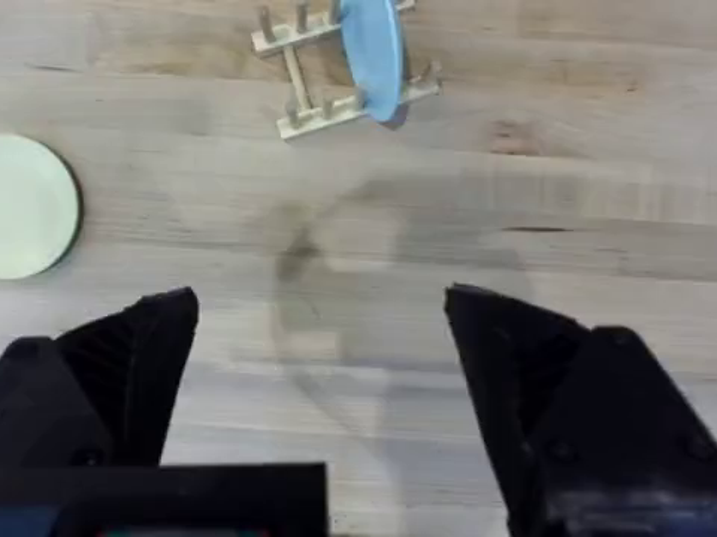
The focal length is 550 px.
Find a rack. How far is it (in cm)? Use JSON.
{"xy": [341, 112], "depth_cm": 41.7}
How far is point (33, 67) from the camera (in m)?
0.434
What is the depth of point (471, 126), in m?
0.433
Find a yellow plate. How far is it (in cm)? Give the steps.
Pixel: (6, 206)
Edges: (8, 133), (8, 279)
Span in pixels = 279 - 133 = 146 px
True span: about 11.8 cm
Distance = focal length * true span / span in pixels = 550 * 11.8 / 146 = 44.5 cm
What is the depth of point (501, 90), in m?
0.431
